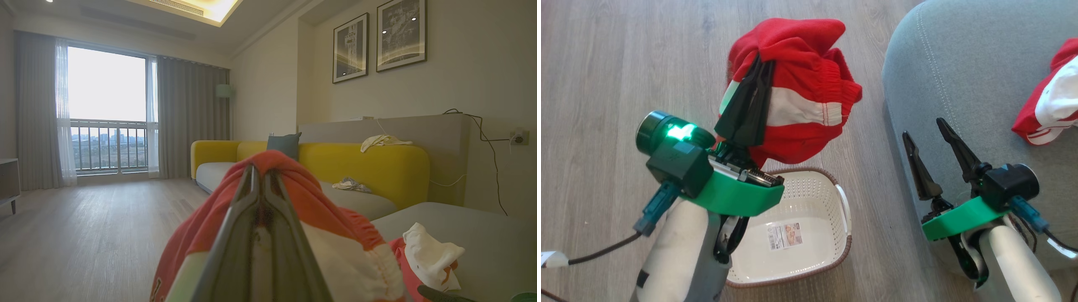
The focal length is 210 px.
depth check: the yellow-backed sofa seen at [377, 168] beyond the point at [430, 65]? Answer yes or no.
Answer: no
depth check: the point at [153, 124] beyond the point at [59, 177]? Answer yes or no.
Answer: yes
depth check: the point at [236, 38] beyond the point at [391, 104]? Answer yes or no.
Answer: yes
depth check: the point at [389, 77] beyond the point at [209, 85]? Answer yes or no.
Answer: no
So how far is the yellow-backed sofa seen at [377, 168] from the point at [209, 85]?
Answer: 3.15 m
